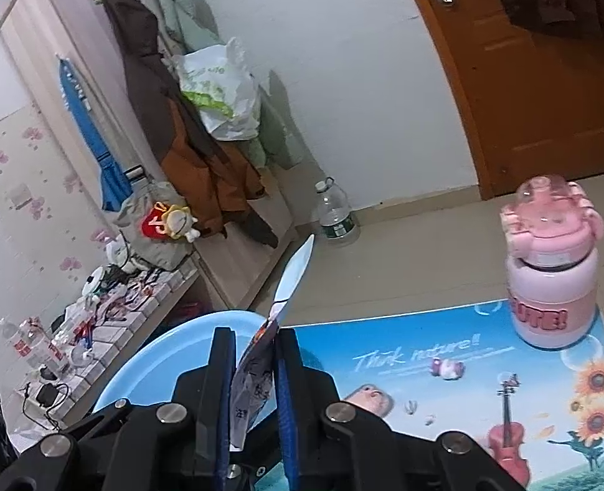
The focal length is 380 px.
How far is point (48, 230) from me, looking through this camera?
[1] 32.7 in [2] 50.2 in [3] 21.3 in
2
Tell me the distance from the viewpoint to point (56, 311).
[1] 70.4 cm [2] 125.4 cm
2
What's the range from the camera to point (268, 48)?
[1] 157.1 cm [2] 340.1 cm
1
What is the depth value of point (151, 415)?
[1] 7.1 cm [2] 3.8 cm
1
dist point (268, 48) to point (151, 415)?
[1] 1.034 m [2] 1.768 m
2
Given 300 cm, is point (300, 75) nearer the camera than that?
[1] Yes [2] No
1
